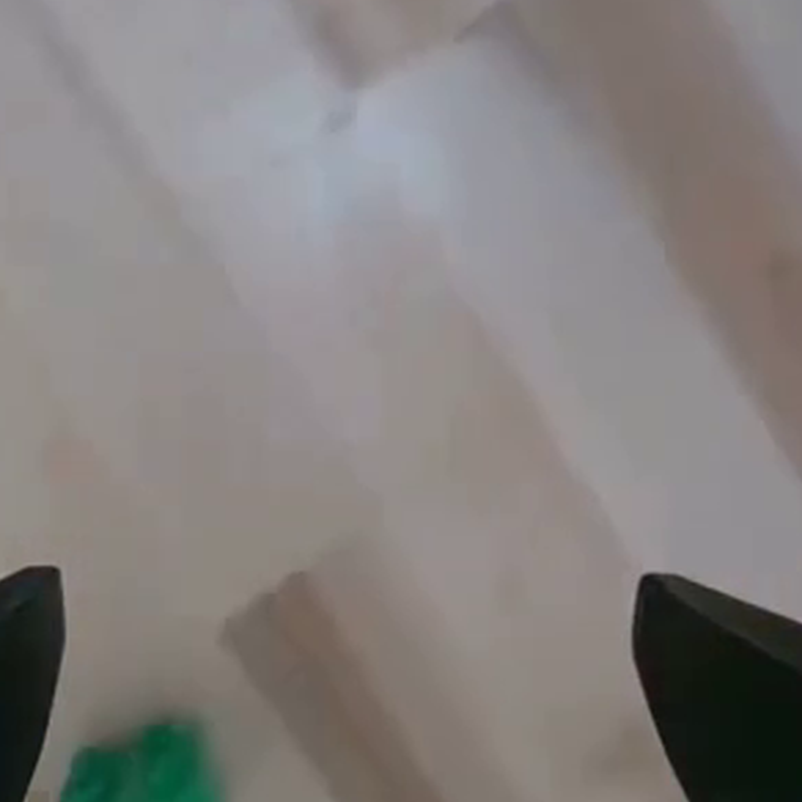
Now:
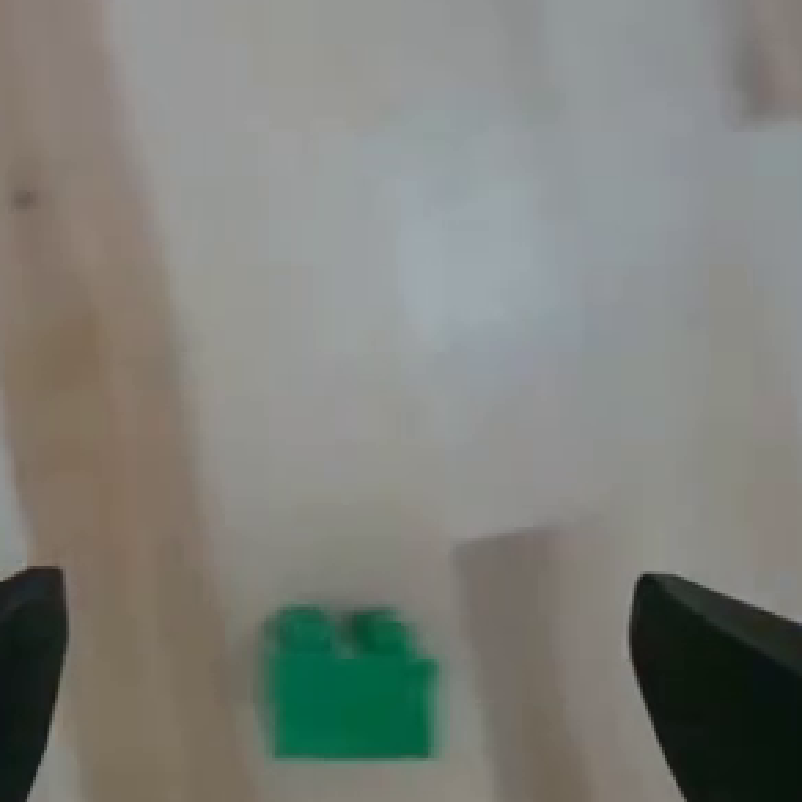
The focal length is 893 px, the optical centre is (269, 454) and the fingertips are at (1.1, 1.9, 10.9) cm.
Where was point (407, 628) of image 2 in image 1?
[200, 727]
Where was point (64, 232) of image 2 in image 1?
out of view
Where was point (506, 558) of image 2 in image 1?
[275, 616]
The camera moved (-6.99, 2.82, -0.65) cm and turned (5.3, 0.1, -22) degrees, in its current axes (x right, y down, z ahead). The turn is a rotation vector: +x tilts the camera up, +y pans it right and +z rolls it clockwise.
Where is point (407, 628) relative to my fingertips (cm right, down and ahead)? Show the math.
In image 1: (200, 727)
Lens distortion: small
Without the rotation = (200, 727) rotated by (-5.3, -0.1, 22) degrees = (80, 770)
Disparity in x = 80 - 407 = -327 px
Pixels from centre = 80 - 269 = -189 px
Depth = (focal length × move right - pixels from centre × move ahead) / disparity = (893 × (-6.99) - (-189) × (-0.65)) / (-327) = (-6242.07 - 122.85) / (-327) = -6364.92 / (-327) = 19.5 cm
Right of the camera = (x - centre x) × depth / focal length = (407 - 269) × 19.5 / 893 = 3.0 cm
Down from the camera = (y - centre y) × depth / focal length = (628 - 454) × 19.5 / 893 = 3.8 cm
From the fingertips = (right, down, depth) - fingertips = (3.0, 3.8, 19.5) - (1.1, 1.9, 10.9) = (1.9, 1.9, 8.6) cm
Between the fingers? no
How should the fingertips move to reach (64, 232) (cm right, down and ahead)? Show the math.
In image 1: out of view, so can't triangulate
Estimated depth ≈ 19.3 cm
Right of the camera = (x - centre x) × depth / focal length = (64 - 269) × 19.3 / 893 = -4.4 cm
Down from the camera = (y - centre y) × depth / focal length = (232 - 454) × 19.3 / 893 = -4.8 cm
From the fingertips = (right, down, depth) - fingertips = (-4.4, -4.8, 19.3) - (1.1, 1.9, 10.9) = (-5.5, -6.7, 8.4) cm
Between the fingers? no
